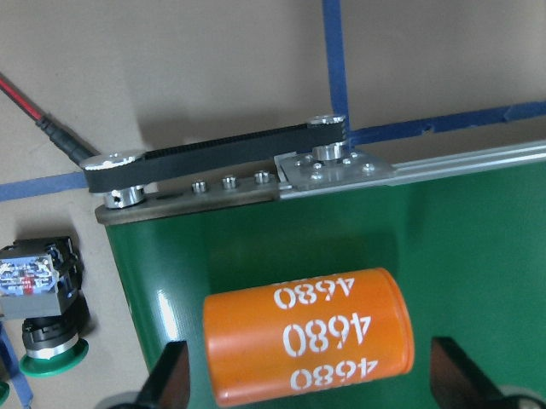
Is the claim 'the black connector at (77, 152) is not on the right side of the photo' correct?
Yes
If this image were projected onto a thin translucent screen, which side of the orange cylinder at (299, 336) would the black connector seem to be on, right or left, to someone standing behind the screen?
Right
